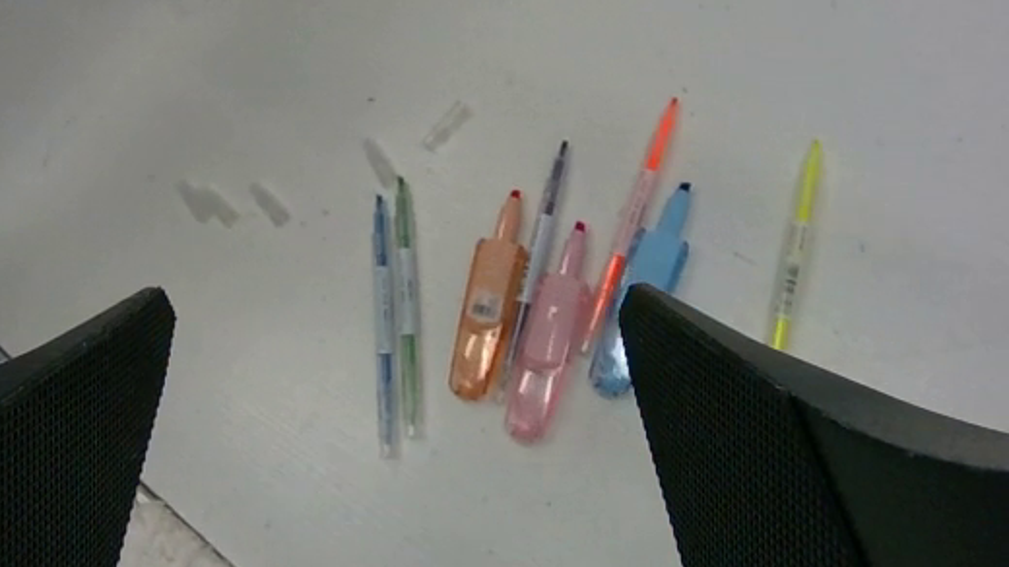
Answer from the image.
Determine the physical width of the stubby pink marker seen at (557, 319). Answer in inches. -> 1.0 in
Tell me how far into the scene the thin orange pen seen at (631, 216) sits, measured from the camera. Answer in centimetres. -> 39.1 cm
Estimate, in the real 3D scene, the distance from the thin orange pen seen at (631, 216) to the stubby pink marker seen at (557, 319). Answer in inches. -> 2.6 in
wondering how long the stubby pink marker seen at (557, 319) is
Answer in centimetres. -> 10.9 cm
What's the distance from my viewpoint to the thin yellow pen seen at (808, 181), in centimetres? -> 36.9 cm
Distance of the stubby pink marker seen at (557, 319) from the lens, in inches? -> 15.0 in
